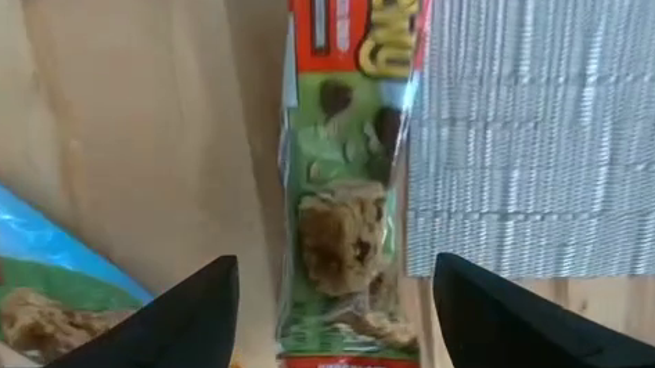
The segment joining the red-and-green chewy bar located at column 349, row 208 and pixel column 353, row 350 has a length of 3.4 centimeters.
The 3D distance between pixel column 651, row 89 and pixel column 204, row 364 comes to 12.0 centimeters.
Seen from the camera, the red-and-green chewy bar located at column 349, row 208 lies at a depth of 9.8 centimeters.
The depth of pixel column 213, row 282 is 8.7 centimeters.
